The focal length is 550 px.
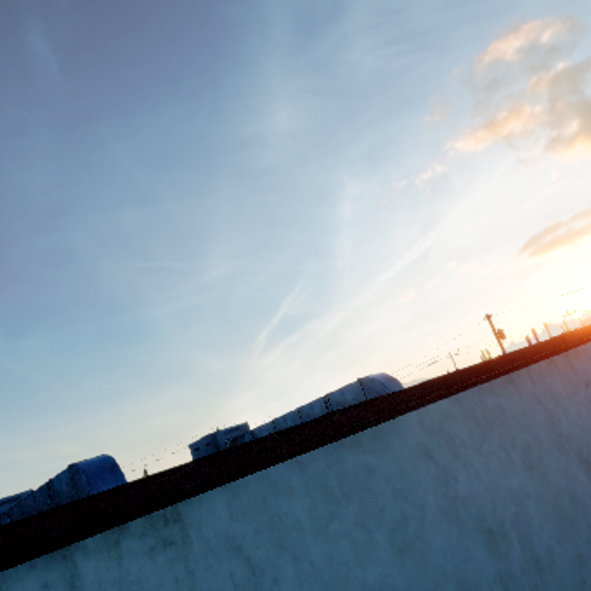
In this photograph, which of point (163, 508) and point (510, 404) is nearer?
point (163, 508)

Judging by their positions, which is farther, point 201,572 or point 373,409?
point 373,409

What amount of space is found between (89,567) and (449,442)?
3994mm

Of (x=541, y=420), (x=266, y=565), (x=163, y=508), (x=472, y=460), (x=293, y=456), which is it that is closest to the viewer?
(x=163, y=508)

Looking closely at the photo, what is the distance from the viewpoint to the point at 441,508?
5.91 m

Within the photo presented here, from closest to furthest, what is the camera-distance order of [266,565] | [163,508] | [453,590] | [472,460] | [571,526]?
1. [163,508]
2. [266,565]
3. [453,590]
4. [472,460]
5. [571,526]

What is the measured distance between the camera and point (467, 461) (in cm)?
641

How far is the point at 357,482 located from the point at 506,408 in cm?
281

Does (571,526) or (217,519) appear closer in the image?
(217,519)

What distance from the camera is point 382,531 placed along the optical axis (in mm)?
5390

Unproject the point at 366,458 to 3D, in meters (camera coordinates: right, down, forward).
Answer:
(0.73, 1.64, 5.64)

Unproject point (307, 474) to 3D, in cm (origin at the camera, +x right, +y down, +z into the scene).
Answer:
(13, 165, 519)

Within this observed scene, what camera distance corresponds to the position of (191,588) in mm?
4258

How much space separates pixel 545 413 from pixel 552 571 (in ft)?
6.56

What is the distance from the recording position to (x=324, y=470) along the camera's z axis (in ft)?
17.4

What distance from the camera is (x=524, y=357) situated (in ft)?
25.5

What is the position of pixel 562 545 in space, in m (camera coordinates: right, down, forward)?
(3.21, 3.01, 6.74)

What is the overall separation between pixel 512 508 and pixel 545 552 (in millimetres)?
623

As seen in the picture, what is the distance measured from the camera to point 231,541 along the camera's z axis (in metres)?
4.56

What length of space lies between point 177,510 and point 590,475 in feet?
19.6

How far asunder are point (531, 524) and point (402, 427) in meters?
2.09

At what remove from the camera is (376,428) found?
587cm

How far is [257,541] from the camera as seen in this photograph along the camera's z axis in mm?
4675
